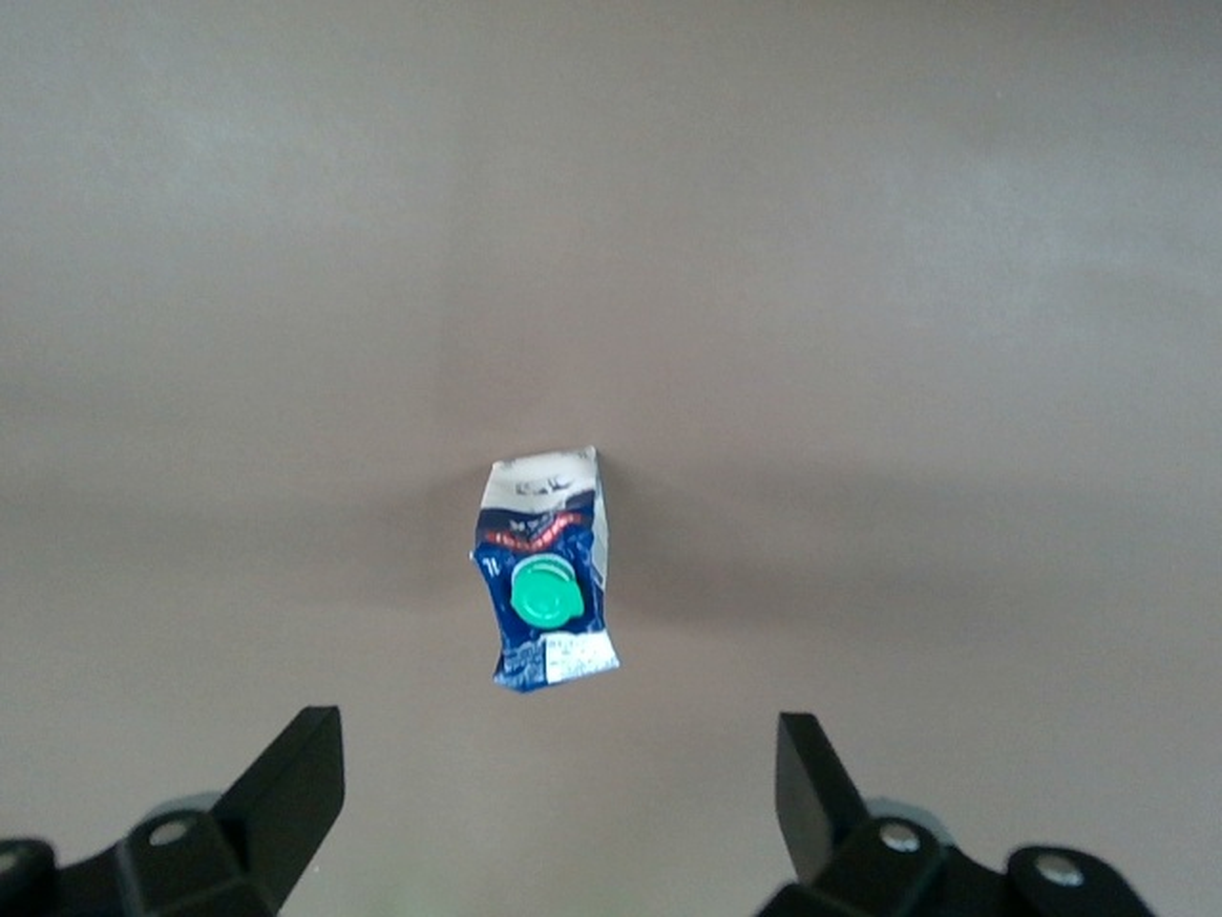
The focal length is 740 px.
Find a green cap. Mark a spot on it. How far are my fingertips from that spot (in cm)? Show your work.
Where the fingertips would meet: at (567, 730), depth ≈ 16.4 cm
Green cap: at (545, 597), depth ≈ 34.9 cm
Ahead = object depth − fingertip depth = 34.9 − 16.4 = 18.5 cm
Right of the fingertips ≈ -2.3 cm
Down from the fingertips ≈ 0.4 cm
Distance = √(ahead² + right² + down²) = √(18.5² + (-2.3)² + 0.4²) = 18.6 cm
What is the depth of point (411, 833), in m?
0.603
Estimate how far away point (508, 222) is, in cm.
49.4
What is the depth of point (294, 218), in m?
0.486
